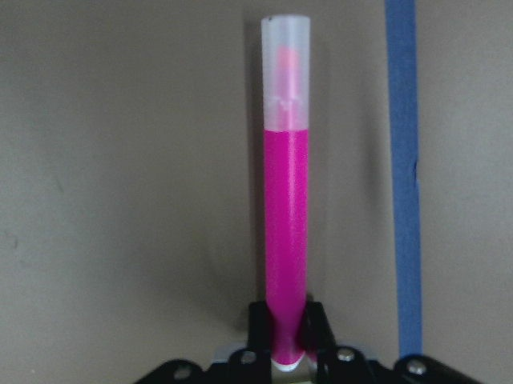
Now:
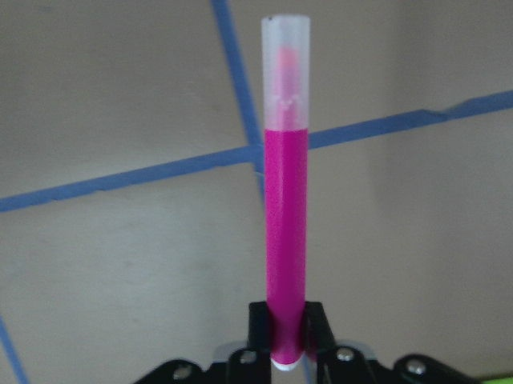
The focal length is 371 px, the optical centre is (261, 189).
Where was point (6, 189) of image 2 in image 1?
out of view
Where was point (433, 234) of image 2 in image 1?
[63, 188]
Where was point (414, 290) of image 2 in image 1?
[51, 275]
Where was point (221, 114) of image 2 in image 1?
out of view
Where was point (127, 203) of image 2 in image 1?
out of view
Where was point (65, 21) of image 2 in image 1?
out of view
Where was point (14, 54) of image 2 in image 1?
out of view
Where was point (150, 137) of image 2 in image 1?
out of view
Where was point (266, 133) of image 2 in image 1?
moved
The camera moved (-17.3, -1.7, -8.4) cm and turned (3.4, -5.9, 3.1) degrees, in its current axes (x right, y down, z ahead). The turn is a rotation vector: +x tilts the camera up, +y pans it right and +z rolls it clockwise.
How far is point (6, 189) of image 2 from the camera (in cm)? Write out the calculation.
In image 1: out of view, so can't triangulate
Depth by eye ~ 26.8 cm
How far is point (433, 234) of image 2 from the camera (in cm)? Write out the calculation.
In image 1: (63, 188)
Lens distortion: small
Without the rotation = (63, 188) rotated by (-3.4, 5.9, -3.1) degrees = (110, 219)
Shift in x = 110 - 433 = -323 px
Pixels from centre = 110 - 261 = -151 px
Depth = (focal length * move right - pixels from centre * move ahead) / shift = (371 * (-17.3) - (-151) * (-8.4)) / (-323) = (-6418.3 - 1268.4) / (-323) = -7686.7 / (-323) = 23.8 cm
